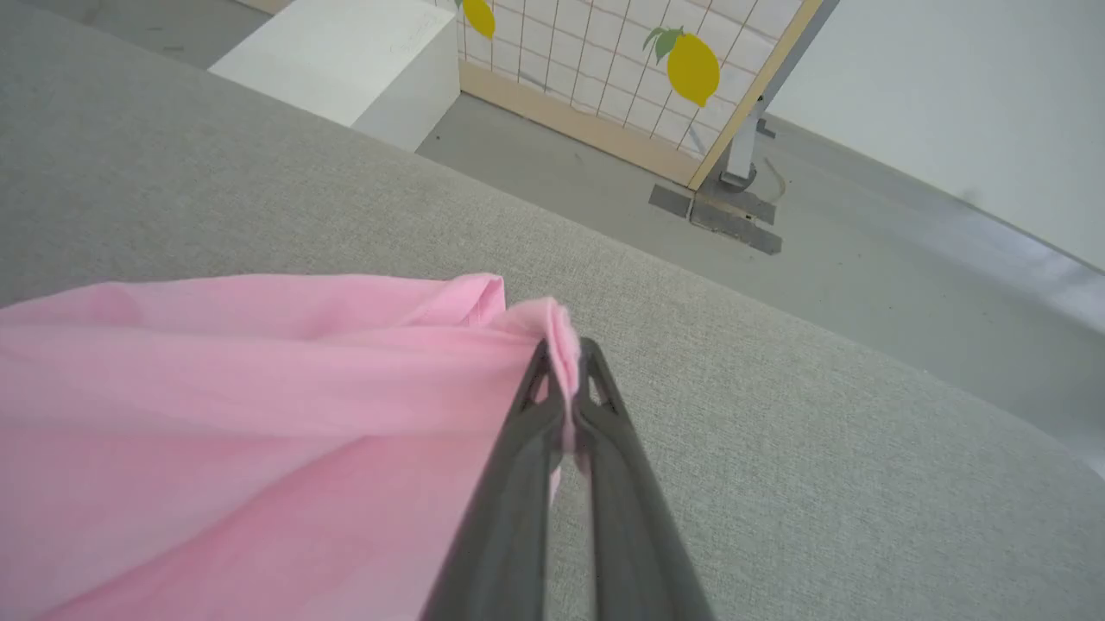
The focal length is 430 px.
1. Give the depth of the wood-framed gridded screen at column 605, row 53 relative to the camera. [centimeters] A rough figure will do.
It's 63 centimeters away.
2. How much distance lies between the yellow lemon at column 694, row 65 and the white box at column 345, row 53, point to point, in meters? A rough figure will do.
Looks like 0.50 meters.
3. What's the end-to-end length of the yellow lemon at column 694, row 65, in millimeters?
Roughly 123 millimeters.
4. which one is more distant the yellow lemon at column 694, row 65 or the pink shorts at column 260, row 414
Probably the yellow lemon.
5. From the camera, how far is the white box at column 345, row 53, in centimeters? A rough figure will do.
60 centimeters.
